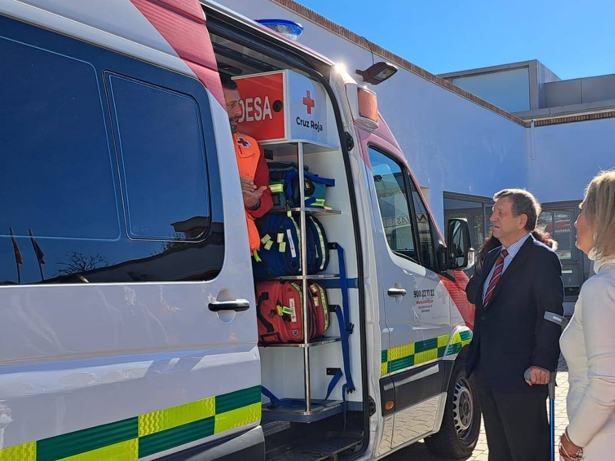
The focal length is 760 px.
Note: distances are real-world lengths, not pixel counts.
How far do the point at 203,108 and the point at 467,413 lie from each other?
3575mm

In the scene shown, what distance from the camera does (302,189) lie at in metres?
4.10

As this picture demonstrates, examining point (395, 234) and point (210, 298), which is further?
point (395, 234)

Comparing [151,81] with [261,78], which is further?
[261,78]

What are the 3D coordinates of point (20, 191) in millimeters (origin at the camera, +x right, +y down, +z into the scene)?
(-801, -106, 2179)

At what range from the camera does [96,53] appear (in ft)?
8.25

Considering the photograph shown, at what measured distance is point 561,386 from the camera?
832 centimetres

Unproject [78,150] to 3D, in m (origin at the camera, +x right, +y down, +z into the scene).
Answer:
(-0.70, -0.24, 2.40)

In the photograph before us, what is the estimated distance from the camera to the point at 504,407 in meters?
3.91

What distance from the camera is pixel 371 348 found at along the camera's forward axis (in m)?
4.21

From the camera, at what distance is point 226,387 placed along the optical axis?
9.25 ft

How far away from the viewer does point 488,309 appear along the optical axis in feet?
13.1

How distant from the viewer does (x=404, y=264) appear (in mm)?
4692

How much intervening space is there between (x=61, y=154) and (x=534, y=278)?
2.47m

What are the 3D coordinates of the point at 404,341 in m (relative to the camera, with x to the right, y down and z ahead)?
(0.58, 0.67, 4.54)

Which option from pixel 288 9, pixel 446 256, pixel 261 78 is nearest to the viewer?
pixel 261 78

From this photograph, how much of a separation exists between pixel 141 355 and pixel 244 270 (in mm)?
651

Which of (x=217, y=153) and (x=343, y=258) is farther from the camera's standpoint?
(x=343, y=258)

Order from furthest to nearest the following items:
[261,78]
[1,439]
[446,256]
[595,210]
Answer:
[446,256] → [261,78] → [595,210] → [1,439]

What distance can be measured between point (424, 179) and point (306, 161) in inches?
288

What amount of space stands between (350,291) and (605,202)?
2090 millimetres

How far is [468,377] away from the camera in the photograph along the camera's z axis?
14.4ft

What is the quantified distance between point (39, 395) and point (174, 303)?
2.03ft
